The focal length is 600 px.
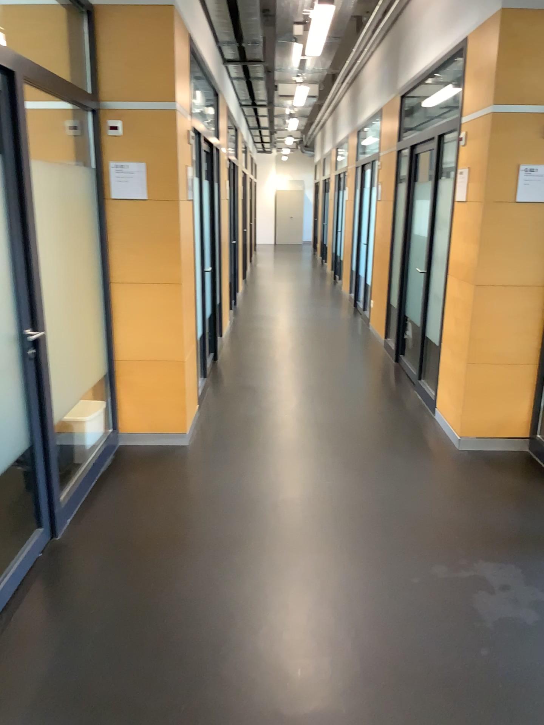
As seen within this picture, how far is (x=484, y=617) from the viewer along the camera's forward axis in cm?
236

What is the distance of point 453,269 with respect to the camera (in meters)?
3.96

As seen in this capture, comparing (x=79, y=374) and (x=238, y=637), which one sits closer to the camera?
(x=238, y=637)

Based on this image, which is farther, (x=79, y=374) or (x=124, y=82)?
(x=79, y=374)

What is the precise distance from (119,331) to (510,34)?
2886mm

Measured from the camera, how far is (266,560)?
8.90ft

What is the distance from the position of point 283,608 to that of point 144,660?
0.57m

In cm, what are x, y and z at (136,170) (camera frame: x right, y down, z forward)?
(-79, -109, 355)

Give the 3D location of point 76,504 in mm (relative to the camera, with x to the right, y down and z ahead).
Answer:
(-999, 769, 3096)

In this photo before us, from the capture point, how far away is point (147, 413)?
395 centimetres

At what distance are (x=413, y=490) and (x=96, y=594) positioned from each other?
1.79 metres

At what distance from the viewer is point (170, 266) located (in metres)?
3.70

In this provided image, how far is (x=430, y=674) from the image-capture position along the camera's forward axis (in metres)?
2.08

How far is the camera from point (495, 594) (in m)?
2.49

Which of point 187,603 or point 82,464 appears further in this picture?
point 82,464

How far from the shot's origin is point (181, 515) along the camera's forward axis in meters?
3.09

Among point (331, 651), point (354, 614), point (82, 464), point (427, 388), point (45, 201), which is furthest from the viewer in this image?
point (427, 388)

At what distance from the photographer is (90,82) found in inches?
135

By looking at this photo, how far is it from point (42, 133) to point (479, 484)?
324 centimetres

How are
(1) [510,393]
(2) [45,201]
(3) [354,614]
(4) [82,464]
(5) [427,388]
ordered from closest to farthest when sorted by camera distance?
(3) [354,614] → (4) [82,464] → (2) [45,201] → (1) [510,393] → (5) [427,388]

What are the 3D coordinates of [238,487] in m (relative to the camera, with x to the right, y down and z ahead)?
(-0.19, 0.75, 3.41)

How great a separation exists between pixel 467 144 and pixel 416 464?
78.6 inches

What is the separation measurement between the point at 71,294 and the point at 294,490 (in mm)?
1787
